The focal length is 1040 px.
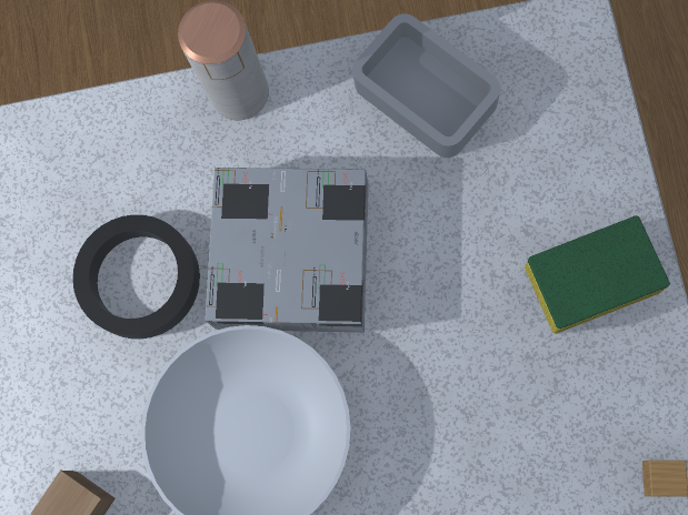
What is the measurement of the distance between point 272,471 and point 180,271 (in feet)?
0.601

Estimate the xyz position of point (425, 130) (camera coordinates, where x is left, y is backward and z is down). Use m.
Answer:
(-0.068, -0.879, -0.107)

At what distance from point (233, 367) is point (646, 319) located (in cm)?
34.5

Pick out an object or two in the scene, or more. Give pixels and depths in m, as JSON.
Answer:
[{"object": "can", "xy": [223, 59], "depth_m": 0.800}, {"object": "box", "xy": [288, 249], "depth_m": 0.850}, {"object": "sponge", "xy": [596, 274], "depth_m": 0.841}, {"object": "bowl", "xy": [246, 430], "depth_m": 0.864}]

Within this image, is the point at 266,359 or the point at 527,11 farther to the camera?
the point at 527,11

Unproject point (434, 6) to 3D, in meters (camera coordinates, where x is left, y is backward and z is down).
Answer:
(-0.150, -1.736, -0.419)

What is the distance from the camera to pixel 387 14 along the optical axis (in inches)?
68.45

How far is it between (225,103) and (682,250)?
0.972 meters

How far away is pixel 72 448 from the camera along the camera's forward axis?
875mm

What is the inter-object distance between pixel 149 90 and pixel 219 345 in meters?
0.249

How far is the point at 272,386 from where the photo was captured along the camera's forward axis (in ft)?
2.855

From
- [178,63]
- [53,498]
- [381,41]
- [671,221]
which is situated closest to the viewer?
[53,498]

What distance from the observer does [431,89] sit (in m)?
0.918

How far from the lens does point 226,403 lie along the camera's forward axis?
870 mm

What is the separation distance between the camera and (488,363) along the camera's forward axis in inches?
34.09

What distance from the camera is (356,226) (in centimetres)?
85.0

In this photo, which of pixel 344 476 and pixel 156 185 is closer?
pixel 344 476

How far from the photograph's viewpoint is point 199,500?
83.9cm
